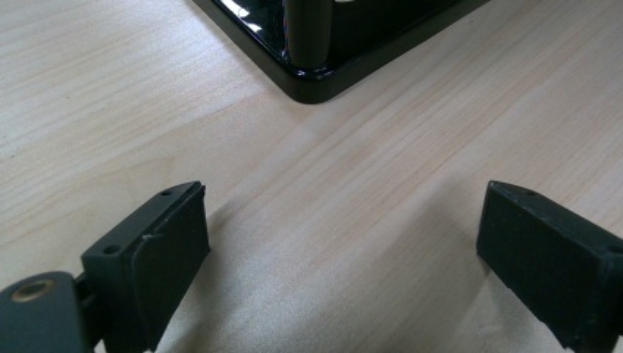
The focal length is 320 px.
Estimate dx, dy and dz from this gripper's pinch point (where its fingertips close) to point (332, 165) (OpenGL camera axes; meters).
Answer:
(-0.002, 0.012, -0.001)

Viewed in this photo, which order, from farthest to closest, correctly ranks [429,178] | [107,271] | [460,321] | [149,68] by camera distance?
1. [149,68]
2. [429,178]
3. [460,321]
4. [107,271]

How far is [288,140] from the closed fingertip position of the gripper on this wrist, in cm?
2.9

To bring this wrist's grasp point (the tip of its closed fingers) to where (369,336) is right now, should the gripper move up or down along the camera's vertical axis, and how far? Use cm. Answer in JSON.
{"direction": "down", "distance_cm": 3.8}

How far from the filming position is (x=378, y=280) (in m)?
0.097

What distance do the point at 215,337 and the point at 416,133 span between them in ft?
0.318

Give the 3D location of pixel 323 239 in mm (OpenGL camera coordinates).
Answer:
(4, -20, -103)

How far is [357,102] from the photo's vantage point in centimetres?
12.8

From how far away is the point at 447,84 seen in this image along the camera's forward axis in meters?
0.133

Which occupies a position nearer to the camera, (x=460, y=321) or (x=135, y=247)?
(x=135, y=247)

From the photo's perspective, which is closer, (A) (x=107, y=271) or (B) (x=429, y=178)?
(A) (x=107, y=271)

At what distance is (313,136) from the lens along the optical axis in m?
0.121

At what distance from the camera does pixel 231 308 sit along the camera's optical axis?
9.3 cm

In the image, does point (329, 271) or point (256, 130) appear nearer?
point (329, 271)

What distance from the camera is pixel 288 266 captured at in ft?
0.324

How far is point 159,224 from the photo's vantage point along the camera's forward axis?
0.222ft

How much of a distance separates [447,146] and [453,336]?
0.211 feet

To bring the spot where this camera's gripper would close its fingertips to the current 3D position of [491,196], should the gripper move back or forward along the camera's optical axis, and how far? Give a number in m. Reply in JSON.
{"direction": "back", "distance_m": 0.032}

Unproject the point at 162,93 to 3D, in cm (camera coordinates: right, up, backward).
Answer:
(-6.1, 3.4, -12.9)

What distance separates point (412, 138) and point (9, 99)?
0.526ft

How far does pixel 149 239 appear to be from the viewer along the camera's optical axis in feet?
0.205

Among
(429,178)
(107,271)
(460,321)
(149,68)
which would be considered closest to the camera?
(107,271)

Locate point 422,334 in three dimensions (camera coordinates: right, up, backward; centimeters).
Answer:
(3.1, -4.5, -9.0)

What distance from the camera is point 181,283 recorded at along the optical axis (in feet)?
0.246

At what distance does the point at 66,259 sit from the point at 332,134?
0.097 m

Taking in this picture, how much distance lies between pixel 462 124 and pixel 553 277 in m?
0.071

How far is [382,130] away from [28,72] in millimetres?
150
